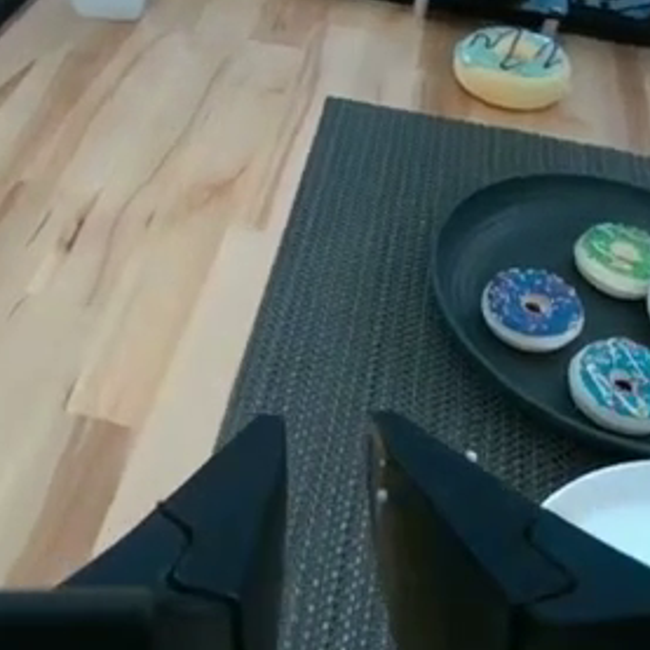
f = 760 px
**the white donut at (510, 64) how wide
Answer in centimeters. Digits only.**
8.1

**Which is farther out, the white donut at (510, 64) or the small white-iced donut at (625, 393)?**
white donut

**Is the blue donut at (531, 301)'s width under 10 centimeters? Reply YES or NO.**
YES

